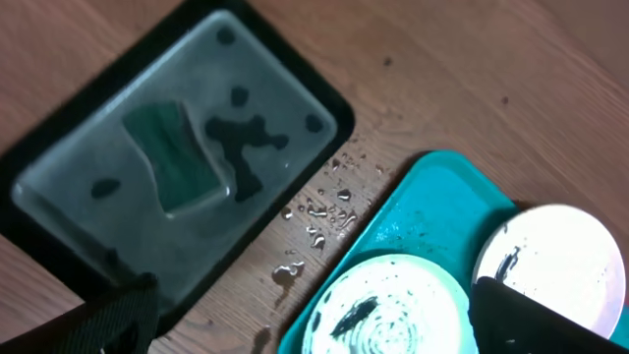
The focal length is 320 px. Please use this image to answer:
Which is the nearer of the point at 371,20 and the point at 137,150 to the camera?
the point at 137,150

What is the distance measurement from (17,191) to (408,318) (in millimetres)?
380

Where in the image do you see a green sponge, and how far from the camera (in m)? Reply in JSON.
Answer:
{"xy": [175, 156], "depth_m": 0.296}

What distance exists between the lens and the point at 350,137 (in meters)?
0.341

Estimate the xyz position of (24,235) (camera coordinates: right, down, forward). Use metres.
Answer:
(-0.233, 0.046, 0.252)

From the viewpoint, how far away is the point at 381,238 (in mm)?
338

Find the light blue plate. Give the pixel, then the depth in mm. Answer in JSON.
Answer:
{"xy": [388, 305], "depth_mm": 333}

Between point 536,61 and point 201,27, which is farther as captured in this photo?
point 536,61

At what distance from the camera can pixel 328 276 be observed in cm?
31.8

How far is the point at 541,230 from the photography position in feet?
1.174

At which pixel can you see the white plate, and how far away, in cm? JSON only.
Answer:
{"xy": [556, 257], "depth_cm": 36.6}

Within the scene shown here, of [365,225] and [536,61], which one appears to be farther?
[536,61]

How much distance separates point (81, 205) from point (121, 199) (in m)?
0.032

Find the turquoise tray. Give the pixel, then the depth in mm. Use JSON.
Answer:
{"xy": [432, 197], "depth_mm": 354}

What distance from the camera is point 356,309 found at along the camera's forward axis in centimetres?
32.5

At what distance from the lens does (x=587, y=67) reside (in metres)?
0.420

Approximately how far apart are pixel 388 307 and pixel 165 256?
22.7cm

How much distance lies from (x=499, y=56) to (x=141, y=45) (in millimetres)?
401

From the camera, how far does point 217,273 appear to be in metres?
0.290

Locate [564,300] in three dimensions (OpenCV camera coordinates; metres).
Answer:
(0.289, 0.142, 0.367)

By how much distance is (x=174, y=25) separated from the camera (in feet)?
0.982
